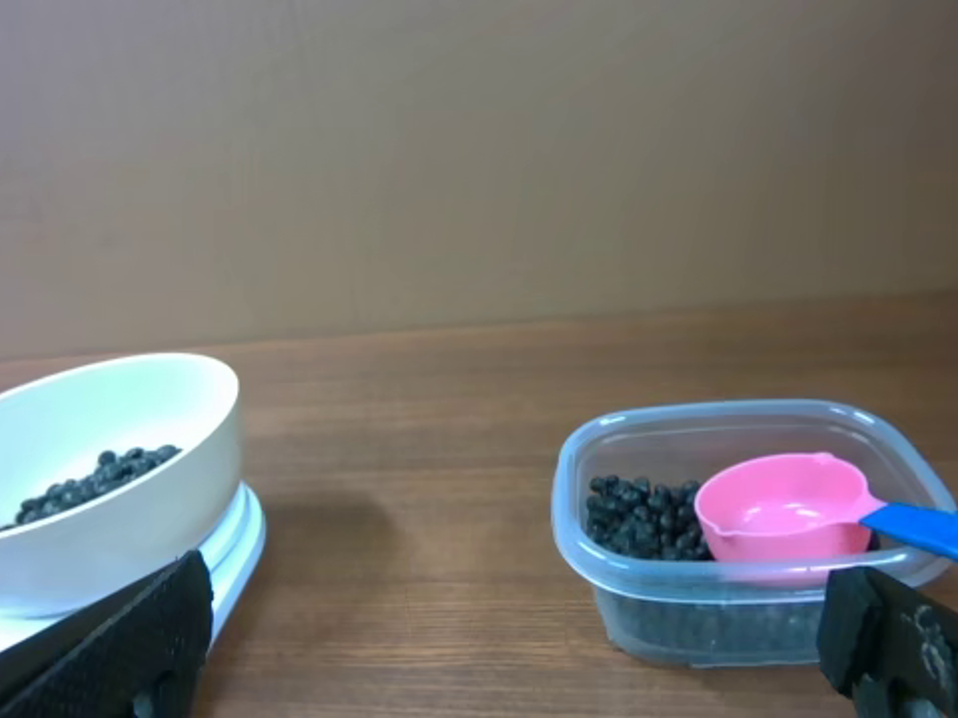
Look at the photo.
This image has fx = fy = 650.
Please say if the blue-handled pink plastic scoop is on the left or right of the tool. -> right
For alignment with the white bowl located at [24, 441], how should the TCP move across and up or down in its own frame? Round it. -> 29 cm to the left; 13 cm down
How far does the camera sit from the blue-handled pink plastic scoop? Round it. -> 29 cm
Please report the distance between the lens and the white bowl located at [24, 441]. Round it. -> 37 cm
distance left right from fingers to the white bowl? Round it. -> 29 cm to the left
